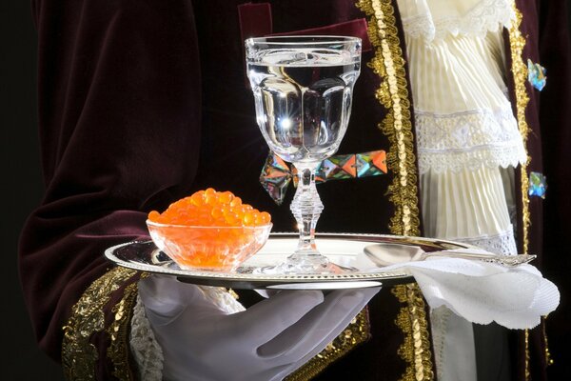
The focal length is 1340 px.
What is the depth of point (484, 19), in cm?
118.4
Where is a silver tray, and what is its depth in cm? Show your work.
Location: (279, 250)
Opposite edges: (110, 259), (467, 248)
Size in pixels = √((467 − 110)² + (259 − 248)²) = 357 px
Physical size ≈ 25.4 cm
Distance from the camera = focal length × physical size ÷ size in pixels = 1340 × 25.4 ÷ 357 = 95.3 cm
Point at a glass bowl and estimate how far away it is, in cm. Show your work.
Location: (208, 244)
Opposite edges: (153, 241), (262, 246)
Size in pixels = √((262 − 153)² + (246 − 241)²) = 109 px
Physical size ≈ 7.5 cm
Distance from the camera = focal length × physical size ÷ size in pixels = 1340 × 7.5 ÷ 109 = 92.2 cm
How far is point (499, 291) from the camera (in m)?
0.873
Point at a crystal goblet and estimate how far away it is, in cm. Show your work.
Location: (305, 119)
Opposite edges: (303, 37), (306, 271)
Size in pixels = √((306 − 303)² + (271 − 37)²) = 234 px
Physical size ≈ 16.5 cm
Distance from the camera = focal length × physical size ÷ size in pixels = 1340 × 16.5 ÷ 234 = 94.5 cm
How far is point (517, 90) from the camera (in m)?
1.231
